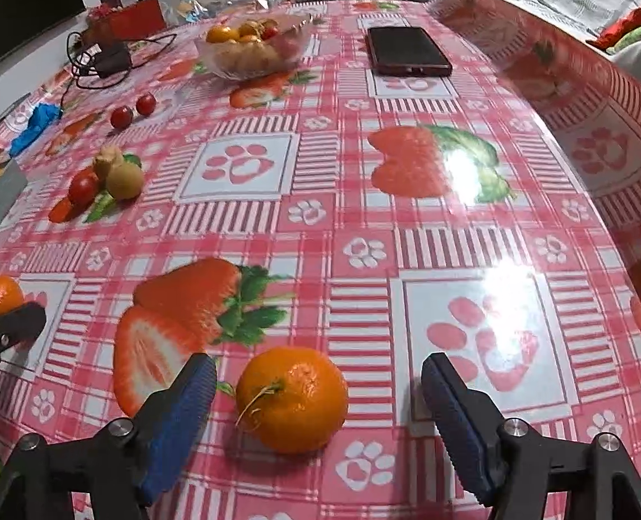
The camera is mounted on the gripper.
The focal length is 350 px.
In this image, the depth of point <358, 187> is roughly 7 inches.
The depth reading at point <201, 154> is 9 inches.
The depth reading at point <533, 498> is 2 inches.
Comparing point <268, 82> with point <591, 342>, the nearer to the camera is point <591, 342>.
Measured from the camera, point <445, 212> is 7 inches away.
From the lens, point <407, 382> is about 5 inches away.
